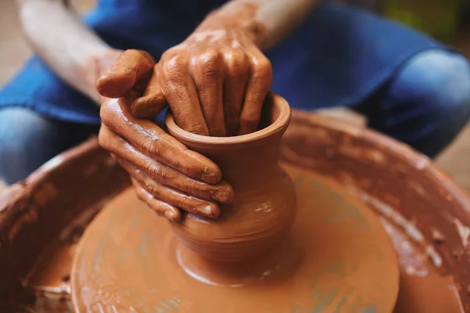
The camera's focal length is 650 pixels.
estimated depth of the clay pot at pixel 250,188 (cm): 51.0
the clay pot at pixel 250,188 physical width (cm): 11.3
